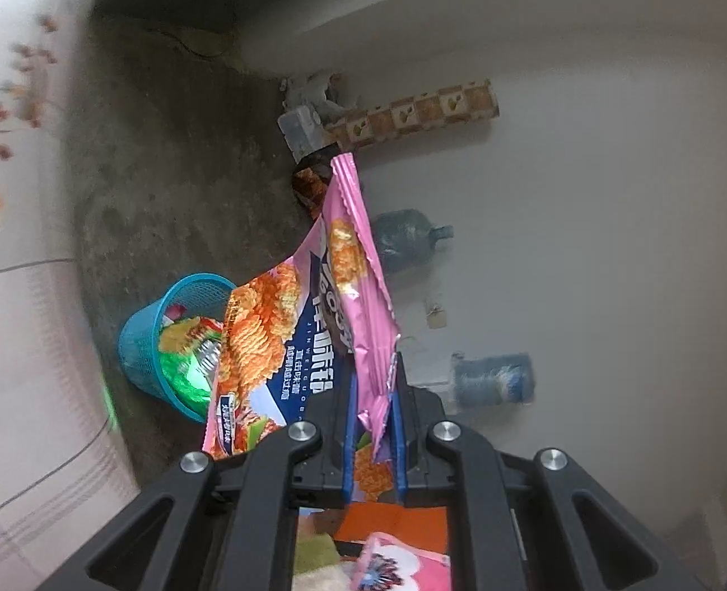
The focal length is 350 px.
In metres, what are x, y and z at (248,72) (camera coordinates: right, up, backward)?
(-0.412, 0.789, -0.988)

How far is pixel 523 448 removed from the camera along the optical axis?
1.81m

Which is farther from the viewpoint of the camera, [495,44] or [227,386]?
[495,44]

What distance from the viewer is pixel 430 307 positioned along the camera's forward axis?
1.71 meters

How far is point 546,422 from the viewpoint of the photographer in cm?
169.9

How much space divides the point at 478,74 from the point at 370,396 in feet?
5.03

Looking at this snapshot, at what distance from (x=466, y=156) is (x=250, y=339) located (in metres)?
1.44

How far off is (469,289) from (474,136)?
0.71 m

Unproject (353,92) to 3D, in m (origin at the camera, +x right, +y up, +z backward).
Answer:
(-0.046, 0.907, -1.351)

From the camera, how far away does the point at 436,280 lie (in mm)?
1641

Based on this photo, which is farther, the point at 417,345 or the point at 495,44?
the point at 417,345

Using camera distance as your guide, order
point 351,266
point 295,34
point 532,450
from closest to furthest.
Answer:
point 351,266 → point 295,34 → point 532,450

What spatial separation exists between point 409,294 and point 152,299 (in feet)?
4.21

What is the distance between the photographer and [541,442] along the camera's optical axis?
1761 millimetres

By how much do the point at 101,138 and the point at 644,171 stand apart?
75.89 inches

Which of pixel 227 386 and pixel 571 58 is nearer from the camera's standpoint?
pixel 227 386

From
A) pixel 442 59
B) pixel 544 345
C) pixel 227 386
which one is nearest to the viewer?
pixel 227 386

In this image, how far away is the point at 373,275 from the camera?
11.3 centimetres

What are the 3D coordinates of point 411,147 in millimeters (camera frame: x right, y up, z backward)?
(215, 654, -1417)

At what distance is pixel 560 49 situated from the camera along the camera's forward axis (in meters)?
1.01

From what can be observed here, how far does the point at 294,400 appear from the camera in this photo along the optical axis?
0.437 ft

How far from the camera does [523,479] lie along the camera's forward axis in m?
0.07

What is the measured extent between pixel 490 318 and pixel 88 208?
1.64 metres
